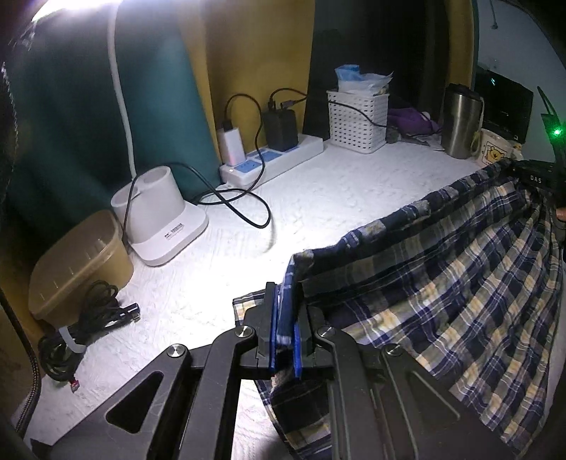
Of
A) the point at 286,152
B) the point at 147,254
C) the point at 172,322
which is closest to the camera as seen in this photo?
the point at 172,322

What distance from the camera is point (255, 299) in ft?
0.60

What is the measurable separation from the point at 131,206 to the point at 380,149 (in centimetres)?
43.8

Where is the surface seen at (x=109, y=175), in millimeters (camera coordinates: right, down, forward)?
(-223, -76, 210)

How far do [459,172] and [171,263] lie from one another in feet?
1.68

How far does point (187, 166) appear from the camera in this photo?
0.25 m

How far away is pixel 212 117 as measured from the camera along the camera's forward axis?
253 mm

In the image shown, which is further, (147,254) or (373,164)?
(373,164)

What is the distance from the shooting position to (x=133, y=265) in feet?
0.73

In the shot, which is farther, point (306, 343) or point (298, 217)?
point (298, 217)

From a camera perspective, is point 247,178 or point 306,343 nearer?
point 306,343

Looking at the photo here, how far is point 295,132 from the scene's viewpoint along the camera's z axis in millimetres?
341

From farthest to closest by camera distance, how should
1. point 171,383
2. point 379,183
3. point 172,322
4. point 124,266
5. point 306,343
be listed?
point 379,183 → point 124,266 → point 172,322 → point 306,343 → point 171,383

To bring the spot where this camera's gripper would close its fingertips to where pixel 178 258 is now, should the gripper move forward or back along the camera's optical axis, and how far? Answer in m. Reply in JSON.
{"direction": "forward", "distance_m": 0.099}

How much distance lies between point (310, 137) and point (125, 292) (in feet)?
1.28

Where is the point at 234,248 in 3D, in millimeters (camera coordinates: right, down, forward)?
(-52, 16, 236)

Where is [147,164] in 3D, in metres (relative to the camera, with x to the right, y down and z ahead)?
(-0.175, -0.091, 0.234)

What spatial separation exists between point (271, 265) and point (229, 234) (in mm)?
72

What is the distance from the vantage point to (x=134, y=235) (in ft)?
0.75

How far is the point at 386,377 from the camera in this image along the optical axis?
5.4cm

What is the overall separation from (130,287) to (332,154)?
387 millimetres

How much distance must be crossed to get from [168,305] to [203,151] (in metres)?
0.20

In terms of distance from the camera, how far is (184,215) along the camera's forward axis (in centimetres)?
27.0

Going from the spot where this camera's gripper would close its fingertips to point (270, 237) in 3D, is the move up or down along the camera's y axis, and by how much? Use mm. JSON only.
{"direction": "up", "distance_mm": 31}

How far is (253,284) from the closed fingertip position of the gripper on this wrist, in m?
0.07

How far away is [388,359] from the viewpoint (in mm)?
60

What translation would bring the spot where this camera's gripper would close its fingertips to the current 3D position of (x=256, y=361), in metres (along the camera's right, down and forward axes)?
(-0.009, 0.011, -0.063)
